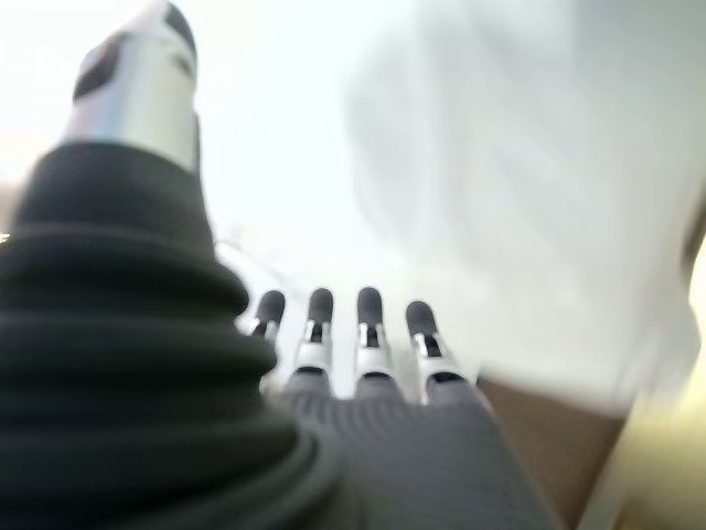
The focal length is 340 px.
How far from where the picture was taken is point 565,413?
461 mm

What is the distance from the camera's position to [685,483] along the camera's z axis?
0.515m

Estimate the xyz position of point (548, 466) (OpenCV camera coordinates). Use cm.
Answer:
(30.4, 30.6, 48.3)

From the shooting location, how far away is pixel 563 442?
467 mm

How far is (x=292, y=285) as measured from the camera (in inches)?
21.93

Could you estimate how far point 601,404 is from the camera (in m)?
0.441

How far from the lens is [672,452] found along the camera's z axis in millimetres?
527

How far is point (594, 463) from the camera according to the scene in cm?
45.1

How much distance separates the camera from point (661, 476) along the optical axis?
537 mm

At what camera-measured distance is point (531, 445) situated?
49.4 cm
